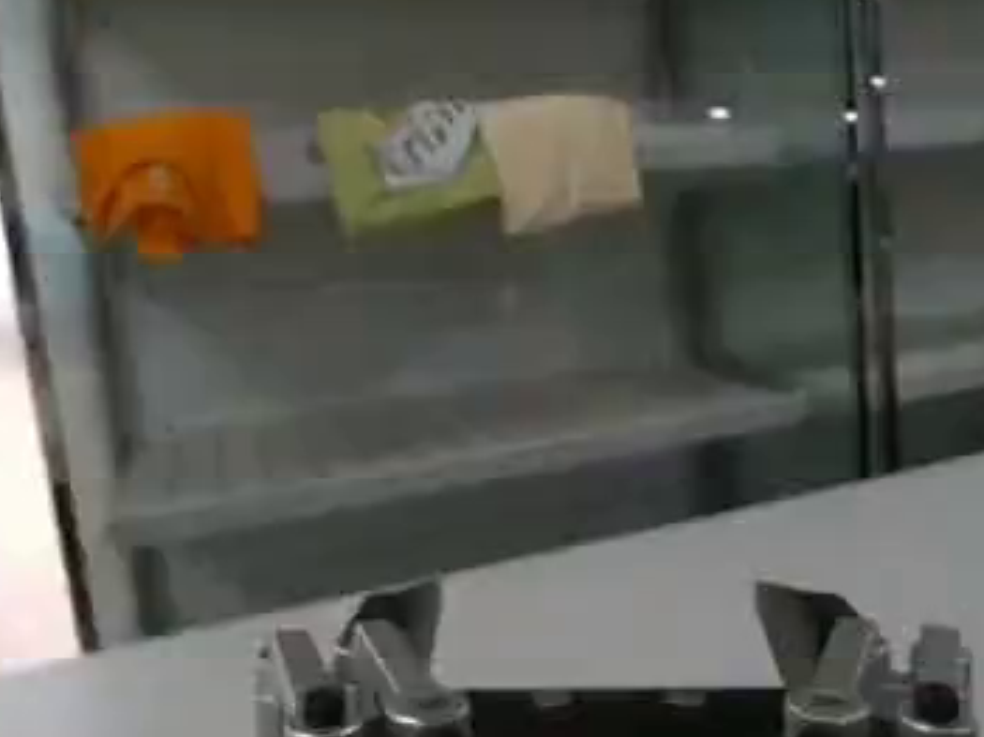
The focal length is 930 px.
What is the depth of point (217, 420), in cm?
140.0
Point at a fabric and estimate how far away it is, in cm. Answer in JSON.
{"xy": [170, 175], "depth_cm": 98.6}
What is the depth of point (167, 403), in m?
1.374
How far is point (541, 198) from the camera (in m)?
1.129
